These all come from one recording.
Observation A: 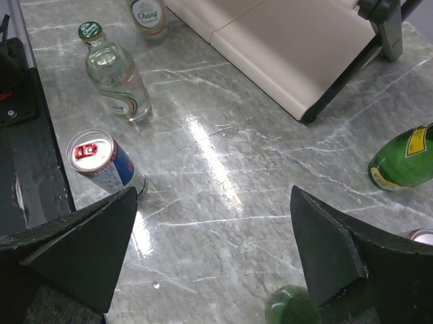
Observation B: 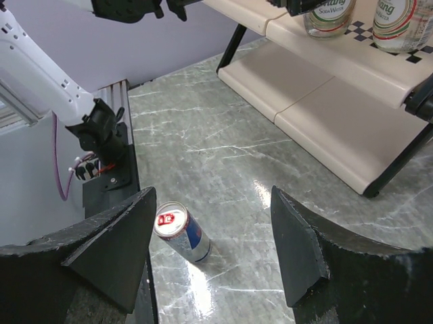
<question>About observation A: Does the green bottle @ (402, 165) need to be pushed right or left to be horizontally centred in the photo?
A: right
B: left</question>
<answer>B: left</answer>
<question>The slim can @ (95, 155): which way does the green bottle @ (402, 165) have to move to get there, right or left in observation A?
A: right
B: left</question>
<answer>B: left</answer>
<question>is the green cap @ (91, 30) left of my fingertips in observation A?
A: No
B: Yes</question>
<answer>B: Yes</answer>
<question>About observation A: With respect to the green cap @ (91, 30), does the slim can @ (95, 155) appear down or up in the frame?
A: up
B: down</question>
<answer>B: down</answer>
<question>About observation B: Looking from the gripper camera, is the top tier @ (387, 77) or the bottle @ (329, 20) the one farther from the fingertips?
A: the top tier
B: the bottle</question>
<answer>B: the bottle</answer>
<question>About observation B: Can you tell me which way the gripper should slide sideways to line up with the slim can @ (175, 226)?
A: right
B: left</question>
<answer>B: left</answer>
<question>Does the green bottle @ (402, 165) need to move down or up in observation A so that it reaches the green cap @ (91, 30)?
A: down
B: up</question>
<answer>B: up</answer>
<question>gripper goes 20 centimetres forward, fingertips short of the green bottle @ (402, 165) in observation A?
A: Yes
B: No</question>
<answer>B: No</answer>
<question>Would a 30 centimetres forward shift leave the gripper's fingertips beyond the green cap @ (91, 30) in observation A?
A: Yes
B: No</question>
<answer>A: Yes</answer>
